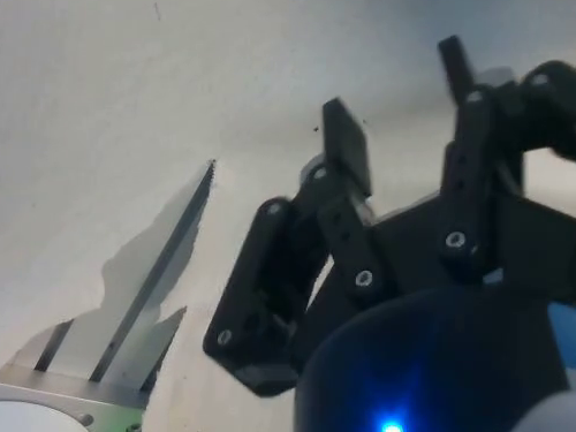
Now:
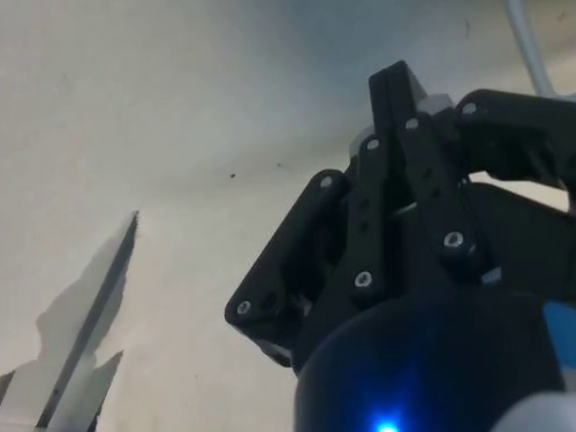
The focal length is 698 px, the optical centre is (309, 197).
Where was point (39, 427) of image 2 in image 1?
[92, 381]
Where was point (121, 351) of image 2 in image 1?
[185, 307]
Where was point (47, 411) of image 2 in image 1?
[102, 365]
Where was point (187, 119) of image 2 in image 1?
[277, 63]
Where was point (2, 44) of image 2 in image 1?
out of view
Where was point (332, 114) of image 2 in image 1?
[425, 70]
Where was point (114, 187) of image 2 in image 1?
[195, 131]
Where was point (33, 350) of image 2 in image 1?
[96, 298]
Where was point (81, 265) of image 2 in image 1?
[153, 212]
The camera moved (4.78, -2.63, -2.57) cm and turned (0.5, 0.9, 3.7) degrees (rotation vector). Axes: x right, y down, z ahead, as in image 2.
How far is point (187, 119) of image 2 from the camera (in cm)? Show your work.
In image 1: (277, 63)
Lens distortion: small
Without the rotation = (277, 63) rotated by (-0.5, -0.9, -3.7) degrees = (258, 72)
Parallax in x = 258 - 187 = 71 px
Pixels from centre = 258 - 309 = -51 px
Depth = (focal length × move right - pixels from centre × move ahead) / parallax = (698 × 4.78 - (-51) × (-2.57)) / 71 = (3336.44 - 131.07) / 71 = 3205.37 / 71 = 45.1 cm
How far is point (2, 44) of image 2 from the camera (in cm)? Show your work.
In image 1: out of view, so can't triangulate
Depth by eye ≈ 39.8 cm
